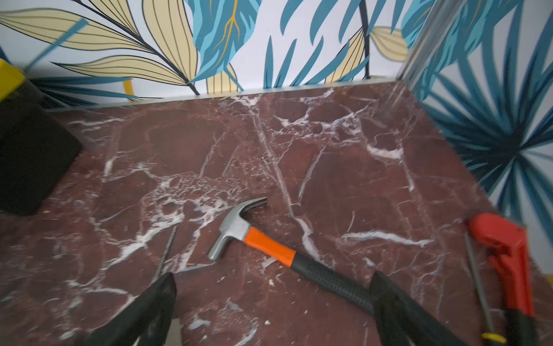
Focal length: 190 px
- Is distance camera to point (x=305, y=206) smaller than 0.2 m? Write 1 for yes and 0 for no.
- 0
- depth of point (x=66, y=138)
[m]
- That's 0.345 m.
